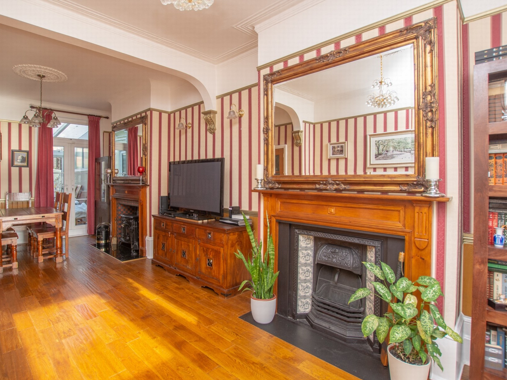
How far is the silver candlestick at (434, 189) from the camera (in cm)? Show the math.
Edges: (421, 194), (445, 194)
Physical size ≈ 14.3 cm
Size in the image = 445 − 421 = 24 px
Focal length ≈ 290 px
Depth = focal length × physical size ÷ size in the image = 290 × 14.3 ÷ 24 = 172.8 cm
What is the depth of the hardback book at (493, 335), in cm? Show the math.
Edges: (494, 326), (493, 345)
Physical size ≈ 11.4 cm
Size in the image = √((494 − 493)² + (345 − 326)²) = 19 px
Depth = focal length × physical size ÷ size in the image = 290 × 11.4 ÷ 19 = 174.0 cm
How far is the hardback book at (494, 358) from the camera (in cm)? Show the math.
Edges: (494, 344), (494, 369)
Physical size ≈ 14.8 cm
Size in the image = 369 − 344 = 25 px
Depth = focal length × physical size ÷ size in the image = 290 × 14.8 ÷ 25 = 171.7 cm
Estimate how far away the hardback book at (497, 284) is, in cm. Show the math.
Edges: (498, 272), (496, 299)
Physical size ≈ 16.7 cm
Size in the image = √((498 − 496)² + (299 − 272)²) = 27 px
Depth = focal length × physical size ÷ size in the image = 290 × 16.7 ÷ 27 = 179.4 cm
